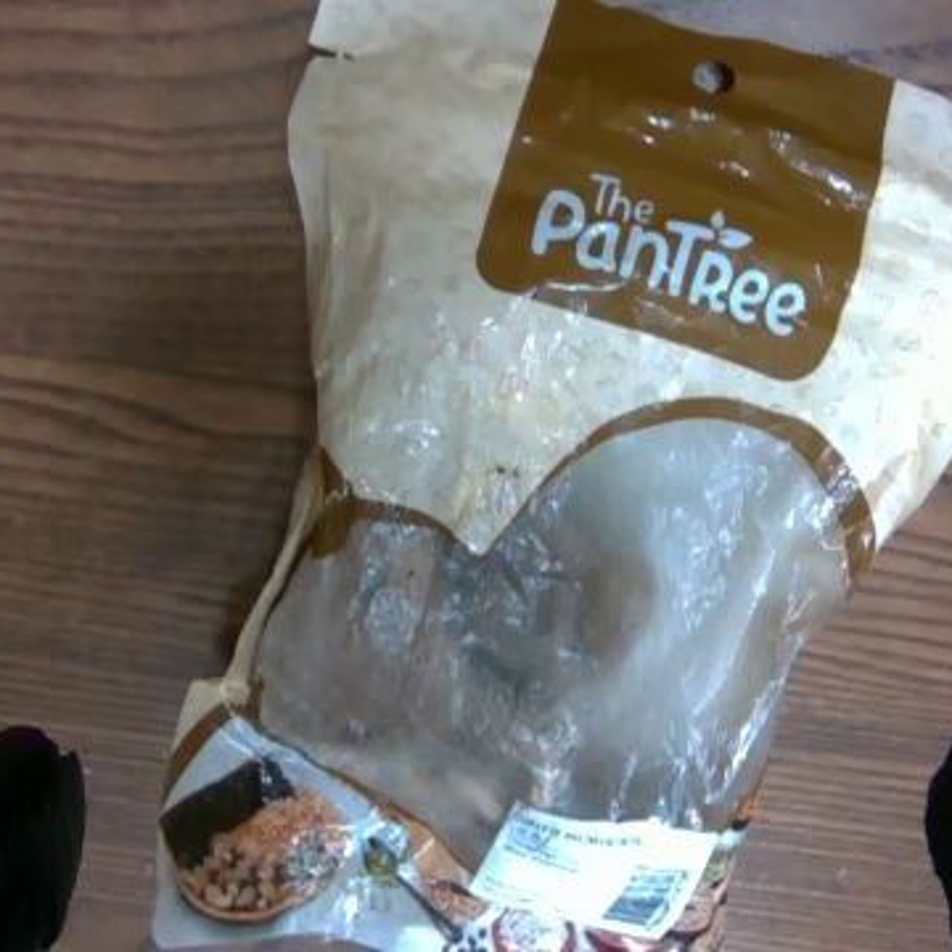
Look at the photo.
How much left-right adjustment before the fingers are lined up with the packet?
=> 4.0 centimetres to the right, roughly.
Robot self-check: advance 20 centimetres in gripper direction; still short of the packet?
=> no
